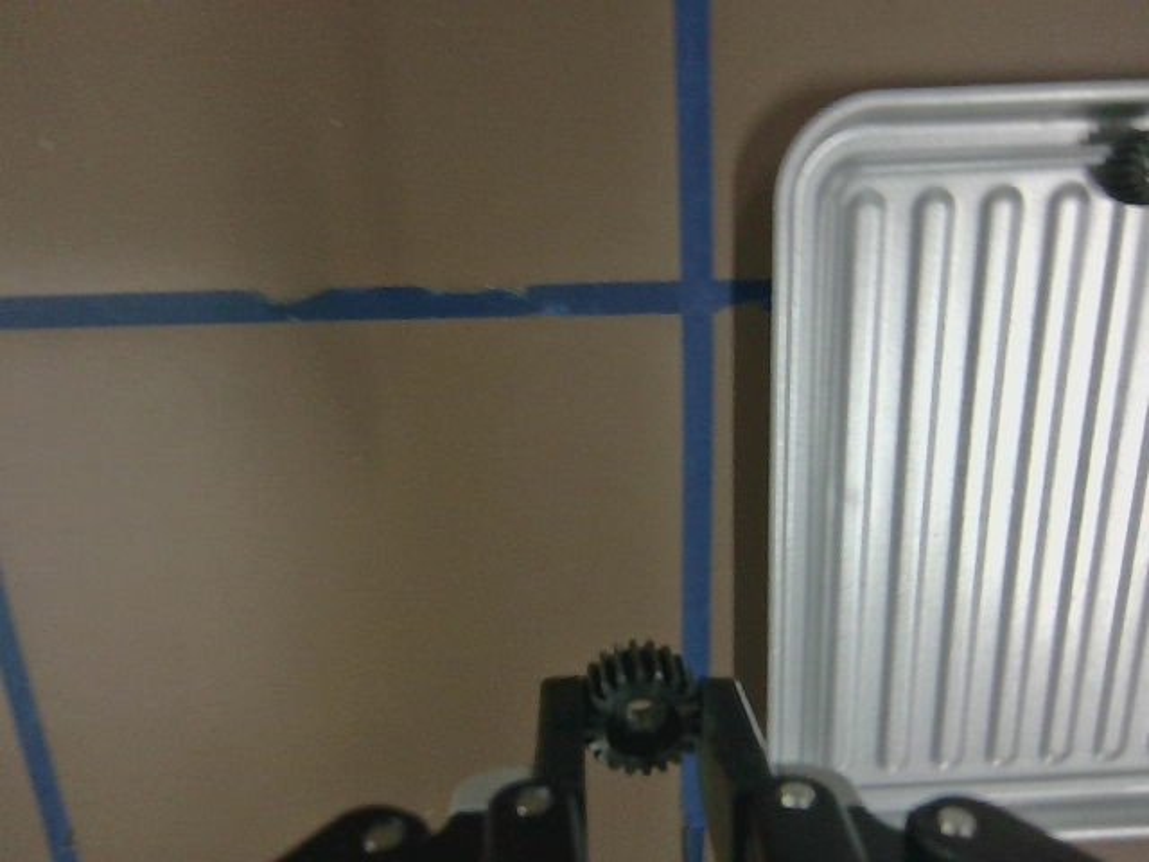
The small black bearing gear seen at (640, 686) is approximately 1.8 cm in width.
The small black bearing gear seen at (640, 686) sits 14.9 cm from the camera.
